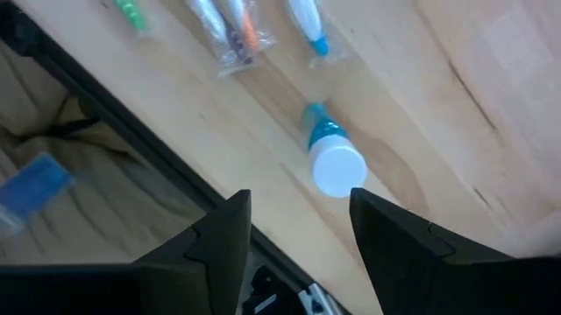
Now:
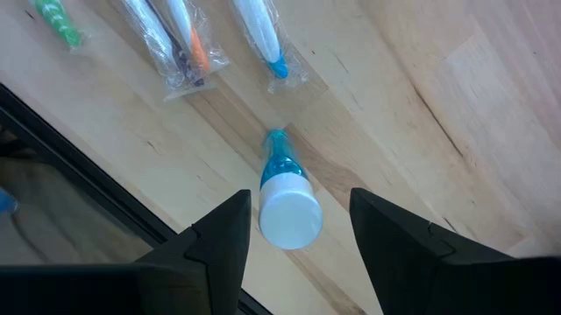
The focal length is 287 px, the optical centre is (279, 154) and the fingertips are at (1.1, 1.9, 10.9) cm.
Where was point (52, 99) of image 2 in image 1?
[121, 78]
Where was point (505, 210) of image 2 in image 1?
[538, 182]
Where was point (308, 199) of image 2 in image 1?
[354, 153]
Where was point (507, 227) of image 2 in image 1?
[540, 199]
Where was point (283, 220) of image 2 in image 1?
[333, 169]
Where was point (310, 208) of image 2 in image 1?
[356, 160]
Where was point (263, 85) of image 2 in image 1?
[305, 62]
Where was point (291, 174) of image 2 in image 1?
[336, 136]
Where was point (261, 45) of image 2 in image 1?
[304, 25]
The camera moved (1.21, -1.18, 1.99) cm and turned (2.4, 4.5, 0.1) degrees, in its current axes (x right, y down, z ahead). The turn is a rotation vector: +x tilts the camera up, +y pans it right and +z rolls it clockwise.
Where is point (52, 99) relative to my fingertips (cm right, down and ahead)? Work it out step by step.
Match in image 1: (121, 78)
Lens distortion: small
Without the rotation = (121, 78) rotated by (-2.4, -4.5, -0.1) degrees = (92, 88)
Disparity in x = 92 - 52 = 40 px
Pixels from centre = 92 - 279 = -187 px
Depth = (focal length · move right - pixels from centre · move ahead) / disparity = (287 · 1.21 - (-187) · 1.99) / 40 = (347.27 - (-372.13)) / 40 = 719.4 / 40 = 18.0 cm
Right of the camera ≈ -14.5 cm
Down from the camera ≈ -3.5 cm
From the fingertips = (right, down, depth) - fingertips = (-14.5, -3.5, 18.0) - (1.1, 1.9, 10.9) = (-15.6, -5.4, 7.1) cm
Would the fingertips close on that exact spot? no
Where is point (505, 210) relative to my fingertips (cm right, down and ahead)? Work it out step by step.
Match in image 1: (538, 182)
Lens distortion: small, but there's too little parallax to triangulate reliably
Depth ≈ 22.6 cm
Right of the camera ≈ 18.1 cm
Down from the camera ≈ 4.5 cm
From the fingertips = (right, down, depth) - fingertips = (18.1, 4.5, 22.6) - (1.1, 1.9, 10.9) = (17.0, 2.6, 11.7) cm
Would the fingertips close on that exact spot? no
